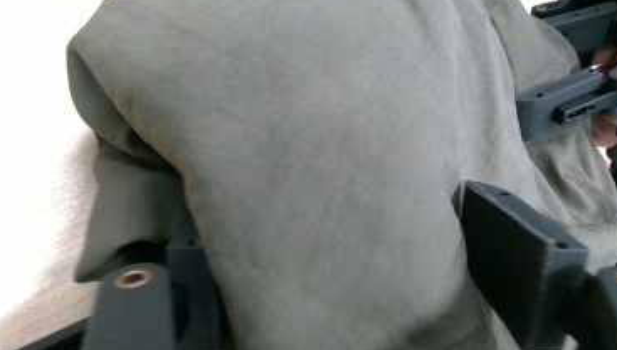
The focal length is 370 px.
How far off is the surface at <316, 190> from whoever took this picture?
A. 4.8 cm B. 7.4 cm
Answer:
B
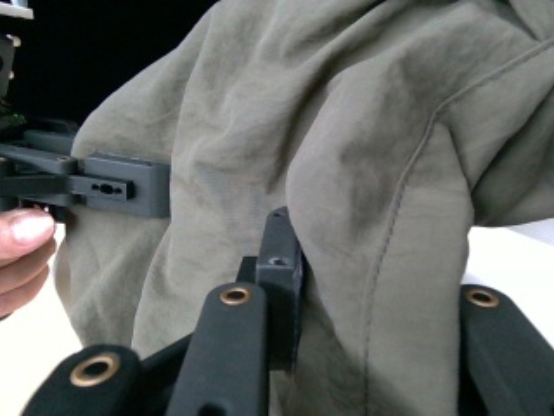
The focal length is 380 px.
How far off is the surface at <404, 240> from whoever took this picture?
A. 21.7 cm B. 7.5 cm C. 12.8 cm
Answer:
B
